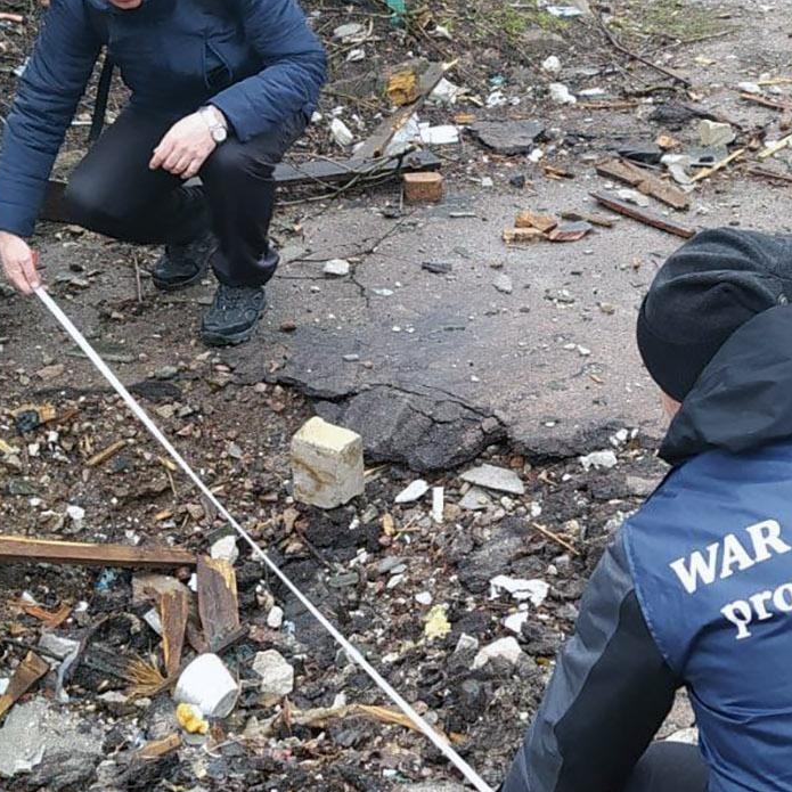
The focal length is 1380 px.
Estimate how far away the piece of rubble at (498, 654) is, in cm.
360.5
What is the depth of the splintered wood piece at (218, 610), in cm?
384.8
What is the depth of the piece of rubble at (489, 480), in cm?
428.9
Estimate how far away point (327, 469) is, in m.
4.191
